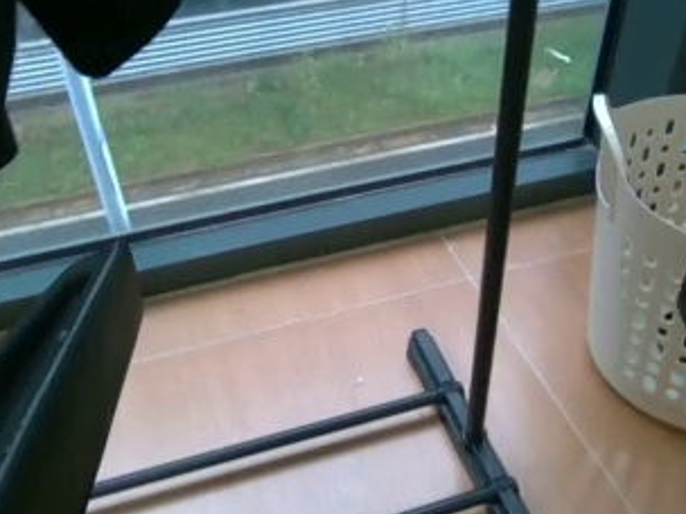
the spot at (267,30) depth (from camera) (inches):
45.8
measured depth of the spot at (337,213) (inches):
52.3
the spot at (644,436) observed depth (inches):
39.7
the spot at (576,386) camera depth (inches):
42.6
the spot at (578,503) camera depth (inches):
36.6
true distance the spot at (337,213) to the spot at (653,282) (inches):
23.7
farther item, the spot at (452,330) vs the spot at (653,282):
spot at (452,330)
